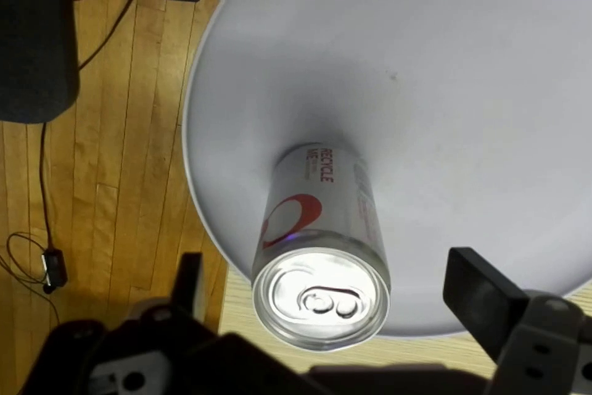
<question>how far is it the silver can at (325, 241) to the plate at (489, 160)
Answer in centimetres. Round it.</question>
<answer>Around 13 cm.</answer>
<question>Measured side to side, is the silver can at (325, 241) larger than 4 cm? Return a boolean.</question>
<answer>True</answer>
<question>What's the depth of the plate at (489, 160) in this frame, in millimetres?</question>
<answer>Around 248 mm.</answer>
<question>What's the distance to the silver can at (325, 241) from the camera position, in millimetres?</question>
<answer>Maybe 176 mm.</answer>
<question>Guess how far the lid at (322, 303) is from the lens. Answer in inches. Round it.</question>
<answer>Maybe 7 in.</answer>
